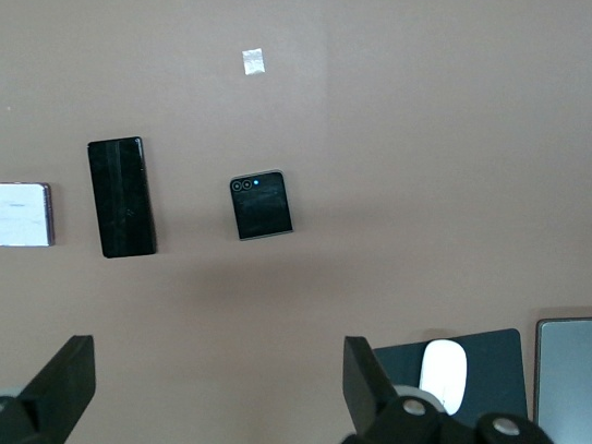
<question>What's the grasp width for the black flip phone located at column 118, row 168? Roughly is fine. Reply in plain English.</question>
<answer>Approximately 7 cm.</answer>
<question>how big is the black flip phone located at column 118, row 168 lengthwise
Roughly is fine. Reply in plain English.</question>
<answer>I make the black flip phone located at column 118, row 168 about 16 cm.</answer>
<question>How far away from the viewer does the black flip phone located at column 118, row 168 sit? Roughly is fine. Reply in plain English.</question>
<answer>Estimated at 55 cm.</answer>
